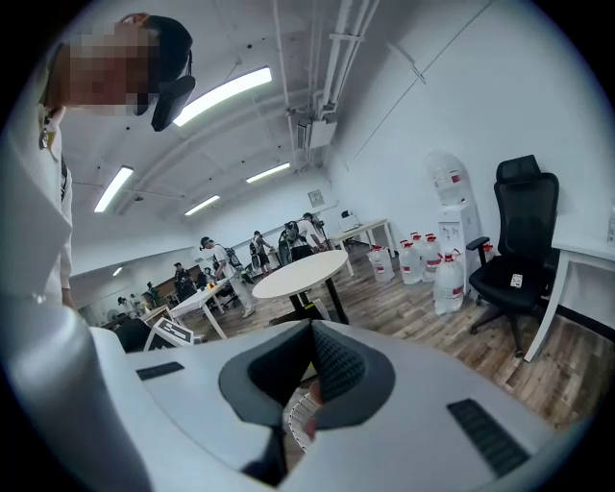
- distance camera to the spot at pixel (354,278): 2.88 metres
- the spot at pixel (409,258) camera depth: 1.78 metres
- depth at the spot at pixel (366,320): 1.59 metres
